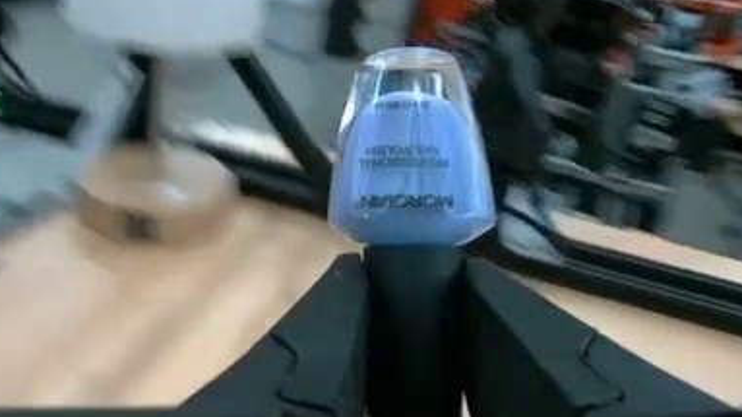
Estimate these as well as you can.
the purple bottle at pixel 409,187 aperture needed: 23 mm
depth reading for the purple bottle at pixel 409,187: 92 mm
